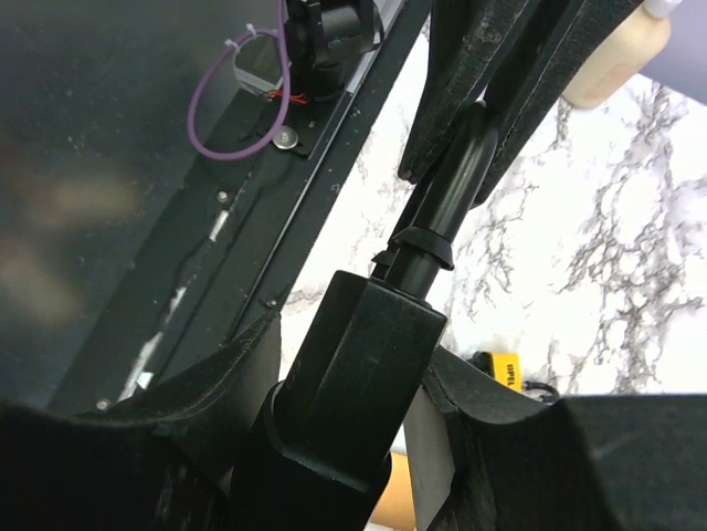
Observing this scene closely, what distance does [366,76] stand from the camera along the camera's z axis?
0.557m

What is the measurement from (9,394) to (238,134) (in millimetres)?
348

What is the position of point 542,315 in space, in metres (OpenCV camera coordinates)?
(0.217, 0.056, 0.502)

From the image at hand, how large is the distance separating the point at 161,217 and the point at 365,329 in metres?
0.449

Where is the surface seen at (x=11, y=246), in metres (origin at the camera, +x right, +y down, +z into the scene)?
(-0.352, -0.022, 0.438)

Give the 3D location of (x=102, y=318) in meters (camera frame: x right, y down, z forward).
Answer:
(-0.256, 0.050, 0.432)

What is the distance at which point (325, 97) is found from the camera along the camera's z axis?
0.523m

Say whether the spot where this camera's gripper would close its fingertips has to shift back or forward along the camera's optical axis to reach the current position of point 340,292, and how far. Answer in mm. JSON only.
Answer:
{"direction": "back", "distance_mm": 65}

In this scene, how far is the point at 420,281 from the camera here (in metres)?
0.081

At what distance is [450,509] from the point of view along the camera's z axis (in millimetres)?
71

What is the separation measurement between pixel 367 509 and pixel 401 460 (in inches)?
15.09

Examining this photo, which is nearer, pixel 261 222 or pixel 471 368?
pixel 471 368

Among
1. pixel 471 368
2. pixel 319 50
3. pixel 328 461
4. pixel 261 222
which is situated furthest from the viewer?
pixel 261 222

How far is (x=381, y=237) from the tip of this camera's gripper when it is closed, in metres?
0.356

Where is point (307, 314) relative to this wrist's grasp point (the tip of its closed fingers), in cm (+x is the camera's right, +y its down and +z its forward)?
(-4.6, 3.0, 31.4)

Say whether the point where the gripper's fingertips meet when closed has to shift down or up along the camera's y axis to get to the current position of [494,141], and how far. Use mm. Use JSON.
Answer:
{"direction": "up", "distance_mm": 47}

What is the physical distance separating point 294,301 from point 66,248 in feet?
0.792

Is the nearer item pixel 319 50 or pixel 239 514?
pixel 239 514

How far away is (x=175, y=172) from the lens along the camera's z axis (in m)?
0.482

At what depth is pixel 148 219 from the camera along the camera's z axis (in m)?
0.464

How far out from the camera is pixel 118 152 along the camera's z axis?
47.9cm

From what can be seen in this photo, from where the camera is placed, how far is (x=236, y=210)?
48.2 centimetres

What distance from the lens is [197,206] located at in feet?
1.559

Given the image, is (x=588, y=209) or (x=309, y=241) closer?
(x=309, y=241)

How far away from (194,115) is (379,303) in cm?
50.0

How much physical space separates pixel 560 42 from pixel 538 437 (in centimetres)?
7.5

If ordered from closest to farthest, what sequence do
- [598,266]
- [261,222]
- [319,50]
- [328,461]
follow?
[328,461] < [319,50] < [261,222] < [598,266]
